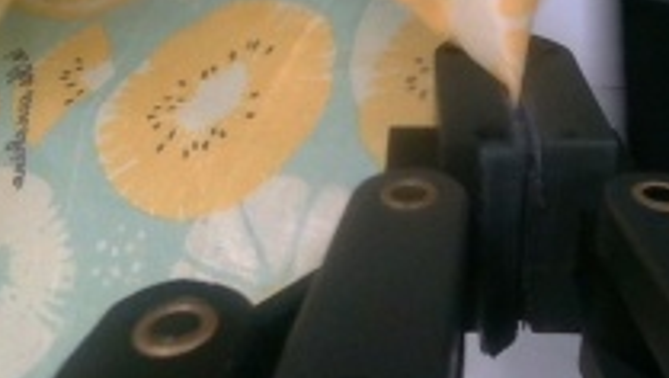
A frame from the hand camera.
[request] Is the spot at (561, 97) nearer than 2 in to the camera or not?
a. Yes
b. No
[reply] b.
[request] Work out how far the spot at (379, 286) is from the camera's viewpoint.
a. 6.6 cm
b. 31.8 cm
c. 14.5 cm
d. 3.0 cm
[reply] a.
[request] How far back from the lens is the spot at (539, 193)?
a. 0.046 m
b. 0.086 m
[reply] b.
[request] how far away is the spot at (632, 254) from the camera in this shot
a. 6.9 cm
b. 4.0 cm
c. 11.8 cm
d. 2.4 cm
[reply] a.
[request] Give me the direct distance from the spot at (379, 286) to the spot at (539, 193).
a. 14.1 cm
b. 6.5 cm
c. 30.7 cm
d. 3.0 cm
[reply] d.
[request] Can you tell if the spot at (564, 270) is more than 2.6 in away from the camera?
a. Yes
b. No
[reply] a.
